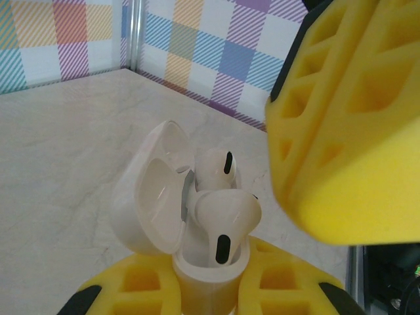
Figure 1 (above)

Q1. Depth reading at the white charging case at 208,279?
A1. ~2.4 inches

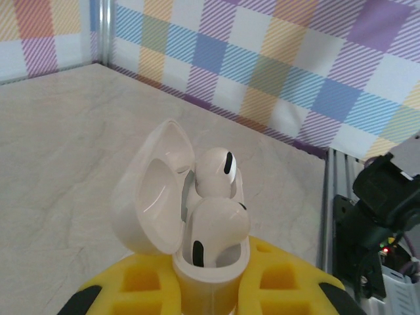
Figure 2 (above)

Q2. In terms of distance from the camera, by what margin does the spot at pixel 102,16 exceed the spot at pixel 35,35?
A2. ~5.4 inches

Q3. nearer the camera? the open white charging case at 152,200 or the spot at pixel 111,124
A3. the open white charging case at 152,200

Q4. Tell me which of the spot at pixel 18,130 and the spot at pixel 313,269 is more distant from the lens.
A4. the spot at pixel 18,130

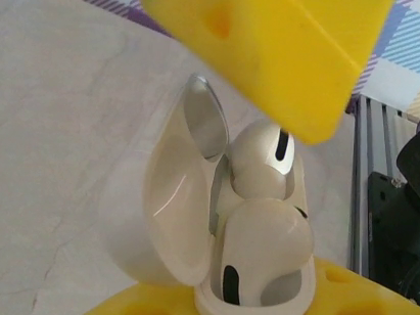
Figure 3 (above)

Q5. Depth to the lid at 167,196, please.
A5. ~2.6 inches

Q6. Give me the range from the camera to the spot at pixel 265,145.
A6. ~3.5 inches

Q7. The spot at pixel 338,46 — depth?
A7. ~2.3 inches

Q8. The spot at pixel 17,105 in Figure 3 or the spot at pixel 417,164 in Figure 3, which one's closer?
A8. the spot at pixel 417,164 in Figure 3

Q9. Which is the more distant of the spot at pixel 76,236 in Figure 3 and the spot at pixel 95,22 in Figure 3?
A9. the spot at pixel 95,22 in Figure 3

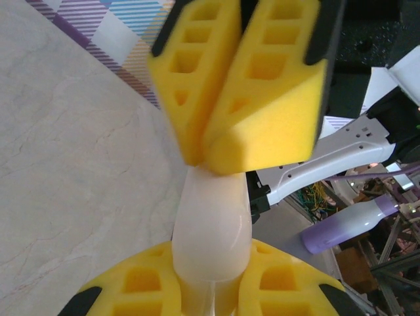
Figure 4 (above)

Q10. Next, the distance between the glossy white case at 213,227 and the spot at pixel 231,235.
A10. ~0.2 inches

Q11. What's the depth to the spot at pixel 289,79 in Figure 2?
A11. ~25.8 inches

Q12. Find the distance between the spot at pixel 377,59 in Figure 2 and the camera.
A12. ~22.2 inches

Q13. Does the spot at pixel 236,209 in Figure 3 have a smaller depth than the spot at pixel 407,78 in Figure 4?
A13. yep

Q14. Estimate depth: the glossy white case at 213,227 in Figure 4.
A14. ~2.5 inches

